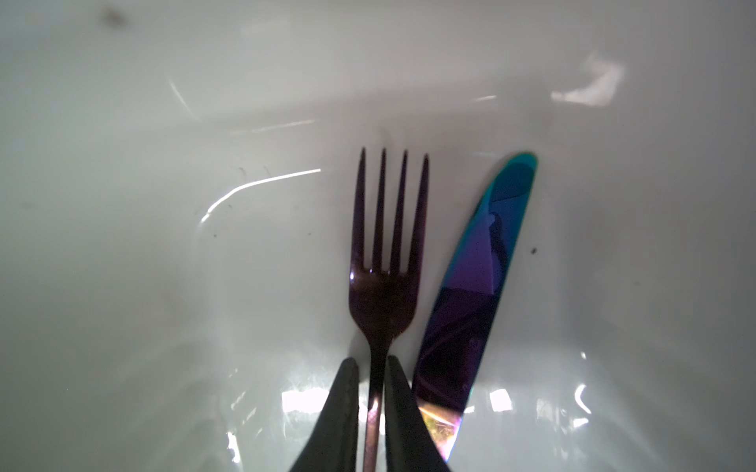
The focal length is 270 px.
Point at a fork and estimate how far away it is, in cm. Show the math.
Location: (382, 292)
Opposite edges: (349, 308), (413, 313)
Span in the image = sqrt((413 - 349)^2 + (313 - 308)^2) = 64 px
Actual span: about 2.1 cm
Depth = focal length * actual span / span in the image = 270 * 2.1 / 64 = 8.9 cm
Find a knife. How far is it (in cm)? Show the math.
Location: (460, 321)
Opposite edges: (439, 291), (496, 309)
Span in the image = sqrt((496 - 439)^2 + (309 - 291)^2) = 60 px
Actual span: about 1.8 cm
Depth = focal length * actual span / span in the image = 270 * 1.8 / 60 = 8.1 cm
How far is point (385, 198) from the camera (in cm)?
8.5
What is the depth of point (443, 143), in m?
0.083
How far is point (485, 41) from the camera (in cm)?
7.6
